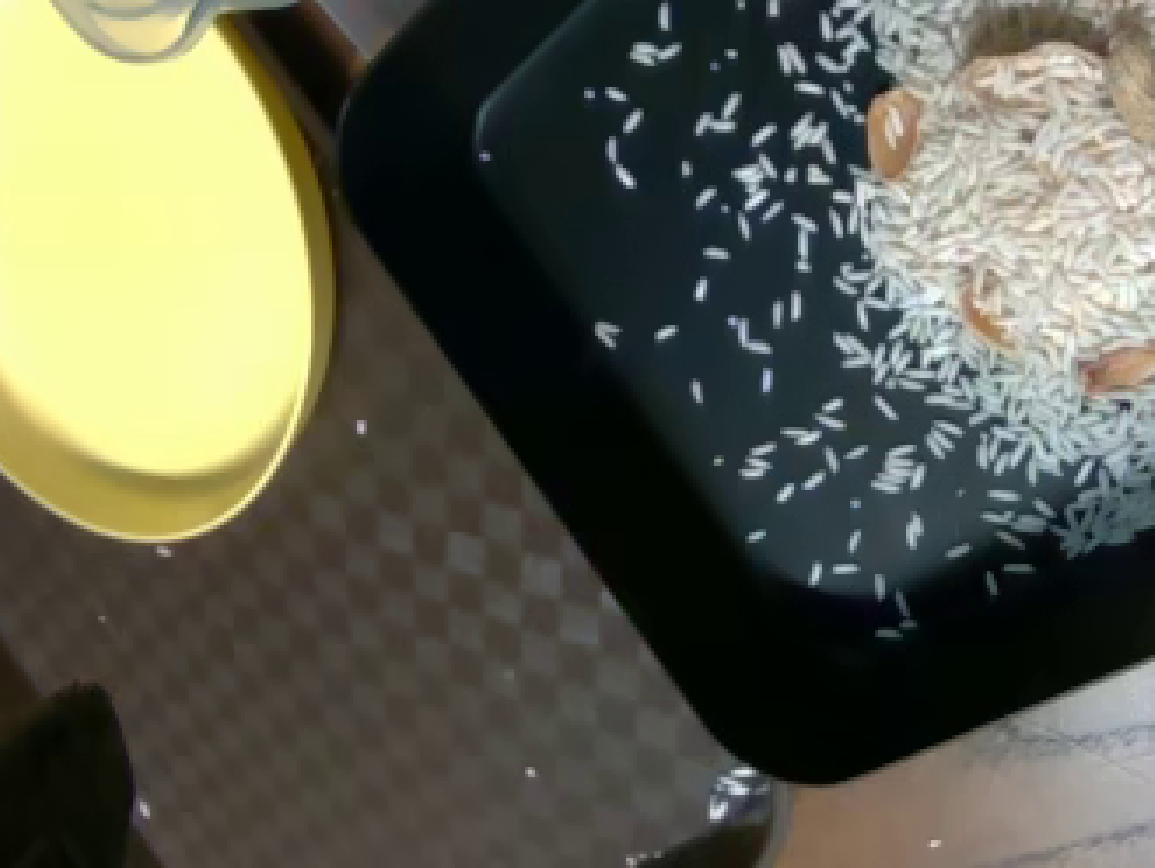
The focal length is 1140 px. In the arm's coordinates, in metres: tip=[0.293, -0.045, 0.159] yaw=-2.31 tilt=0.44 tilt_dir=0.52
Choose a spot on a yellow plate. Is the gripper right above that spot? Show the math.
Yellow plate: at (96, 204)
Spot straight below the gripper: (999, 327)
Error right in the image ~ -0.271 m
Error up in the image ~ 0.008 m
Image right, in the arm's axes = (cos(yaw), sin(yaw)) = (cos(-2.31), sin(-2.31)) = (-0.674, -0.739)
Image up, in the arm's axes = (-sin(yaw), cos(yaw)) = (0.739, -0.674)
Move = error right * image right + error up * image up = -0.271 * (-0.674, -0.739) + 0.008 * (0.739, -0.674) = (0.189, 0.195) m
Goal = tip + move = (0.293, -0.045) + (0.189, 0.195) = (0.482, 0.150) m
Distance to move = sqrt(0.189**2 + 0.195**2) = 0.272 m
Lined up (within 0.02 m)? 0.272 >= 0.02, so no
